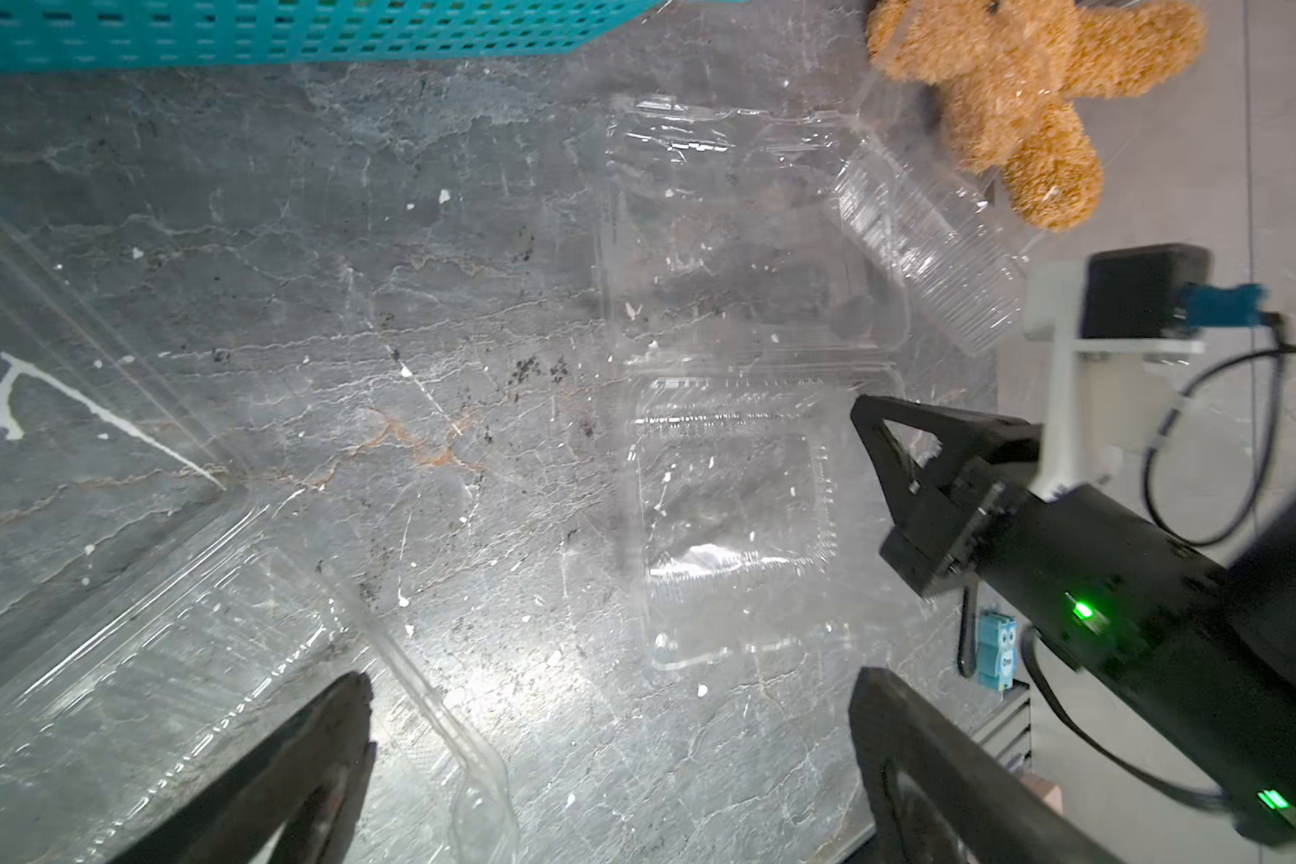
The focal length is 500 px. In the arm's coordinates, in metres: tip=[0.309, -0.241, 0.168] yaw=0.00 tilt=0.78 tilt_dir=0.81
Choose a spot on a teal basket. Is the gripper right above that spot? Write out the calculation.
Teal basket: pixel (45, 48)
Going straight down, the gripper lands at: (422, 565)
Gap right in the picture ≈ -0.116 m
Gap up in the picture ≈ 0.158 m
Picture right, in the arm's axes = (cos(yaw), sin(yaw)) = (cos(0.00), sin(0.00)) = (1.000, 0.000)
Picture up, in the arm's axes = (-sin(yaw), cos(yaw)) = (0.000, 1.000)
Move = gap right * picture right + gap up * picture up = -0.116 * (1.000, 0.000) + 0.158 * (0.000, 1.000) = (-0.116, 0.158) m
New position = tip + move = (0.309, -0.241) + (-0.116, 0.158) = (0.193, -0.083) m
Length of the move = sqrt((-0.116)^2 + 0.158^2) = 0.196 m
Lined up (within 0.02 m)? 0.196 >= 0.02, so no
